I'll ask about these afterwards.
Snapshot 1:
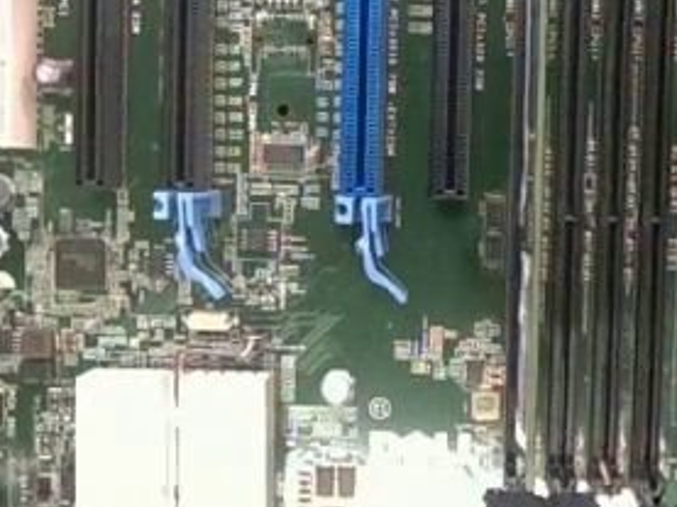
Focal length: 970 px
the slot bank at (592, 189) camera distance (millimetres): 222
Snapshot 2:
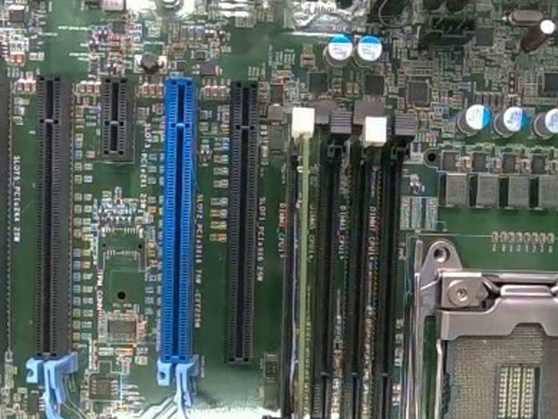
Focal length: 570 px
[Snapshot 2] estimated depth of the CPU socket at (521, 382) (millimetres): 188
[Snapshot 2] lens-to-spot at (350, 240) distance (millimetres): 188
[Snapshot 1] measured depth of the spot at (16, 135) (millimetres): 228
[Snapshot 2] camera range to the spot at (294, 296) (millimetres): 187
